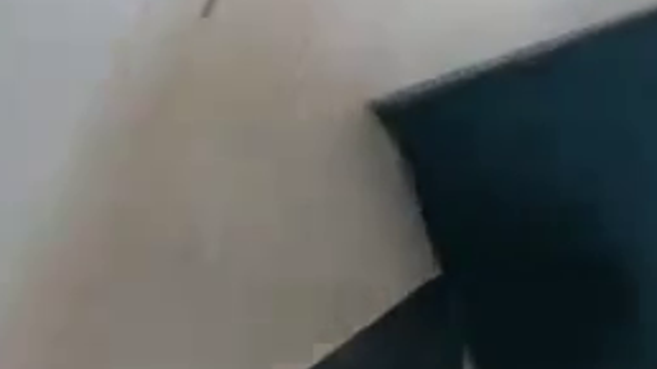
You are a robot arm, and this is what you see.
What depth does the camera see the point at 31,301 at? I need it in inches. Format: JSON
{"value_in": 4.4}

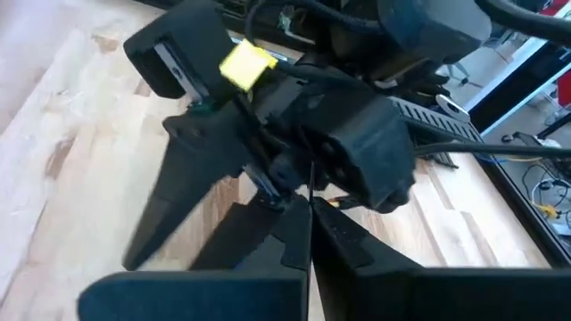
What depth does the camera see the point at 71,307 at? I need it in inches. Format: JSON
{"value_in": 6.5}

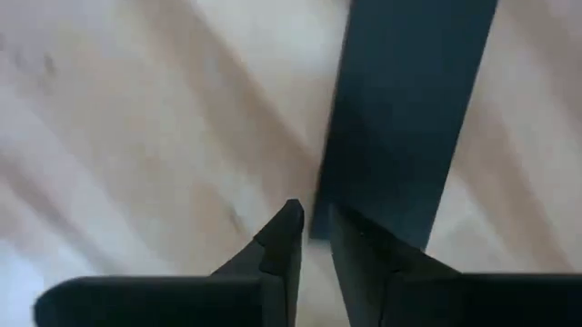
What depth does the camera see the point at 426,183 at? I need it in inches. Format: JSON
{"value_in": 4.9}

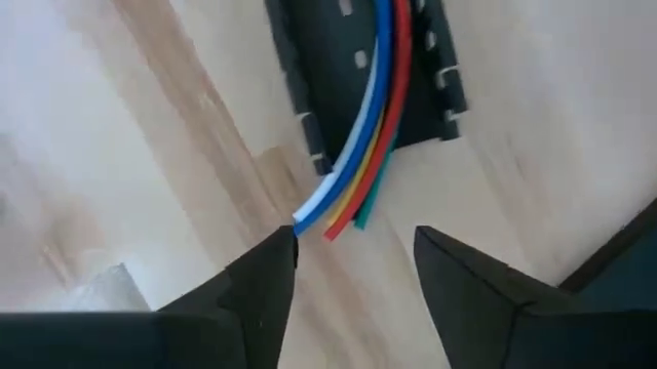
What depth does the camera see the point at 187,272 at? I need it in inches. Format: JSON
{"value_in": 6.7}

